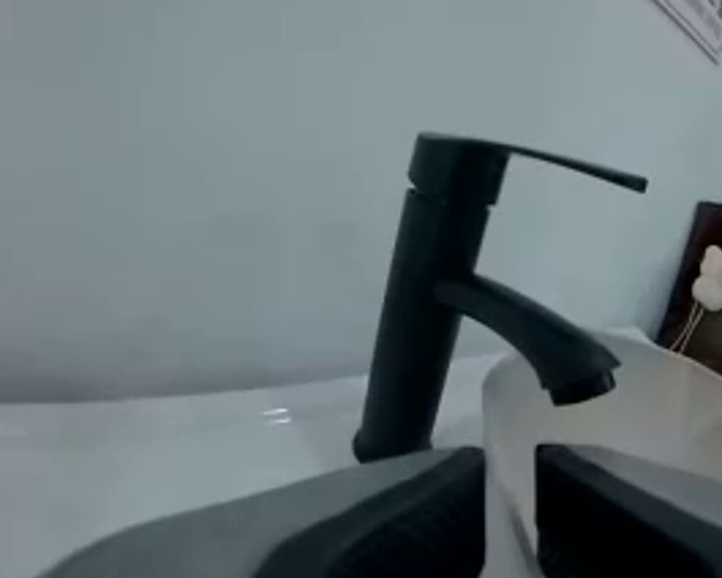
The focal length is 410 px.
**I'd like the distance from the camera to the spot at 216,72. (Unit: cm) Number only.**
20.9

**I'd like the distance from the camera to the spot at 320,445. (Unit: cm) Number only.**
23.9

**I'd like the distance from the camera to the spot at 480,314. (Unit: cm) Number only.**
15.6

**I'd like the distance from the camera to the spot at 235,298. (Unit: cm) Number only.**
26.6

